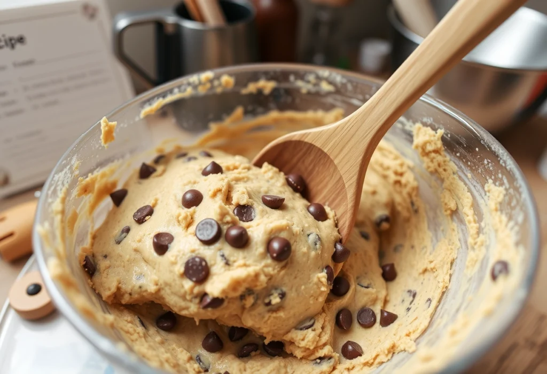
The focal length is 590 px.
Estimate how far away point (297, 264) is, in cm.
29.3
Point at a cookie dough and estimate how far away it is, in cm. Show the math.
Position in the image: (217, 243)
Edges: (100, 226), (339, 263)
Span in the image = √((339 - 100)² + (263 - 226)²) = 242 px
Physical span ≈ 12.0 cm
Depth = focal length × physical span / span in the image = 590 × 12.0 / 242 = 29.3 cm
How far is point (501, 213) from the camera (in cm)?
28.7
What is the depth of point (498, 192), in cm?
29.3
